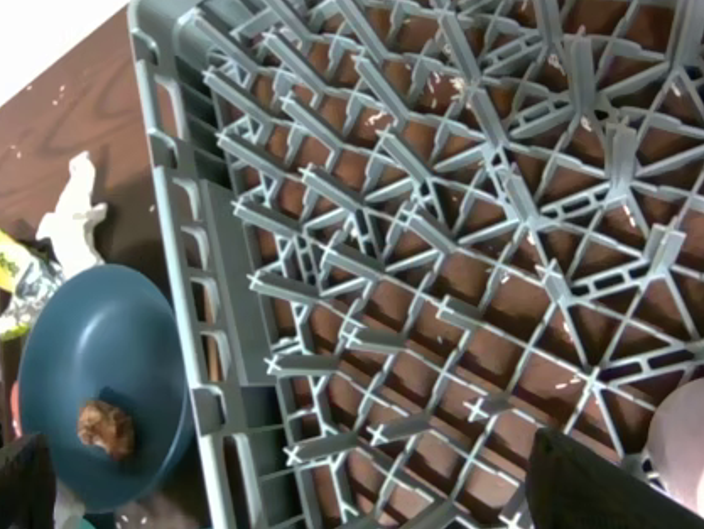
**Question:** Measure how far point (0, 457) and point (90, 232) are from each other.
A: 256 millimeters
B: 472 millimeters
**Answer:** B

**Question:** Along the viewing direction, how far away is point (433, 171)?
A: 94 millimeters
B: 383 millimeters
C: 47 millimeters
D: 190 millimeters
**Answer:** B

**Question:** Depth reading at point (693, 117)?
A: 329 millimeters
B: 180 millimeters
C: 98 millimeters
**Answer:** A

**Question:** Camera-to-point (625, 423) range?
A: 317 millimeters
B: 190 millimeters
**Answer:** A

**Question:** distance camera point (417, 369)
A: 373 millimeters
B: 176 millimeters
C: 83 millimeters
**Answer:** A

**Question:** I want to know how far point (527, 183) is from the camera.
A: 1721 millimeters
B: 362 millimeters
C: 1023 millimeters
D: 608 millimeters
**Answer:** B

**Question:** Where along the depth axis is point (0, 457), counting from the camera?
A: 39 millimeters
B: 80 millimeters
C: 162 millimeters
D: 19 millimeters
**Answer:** B

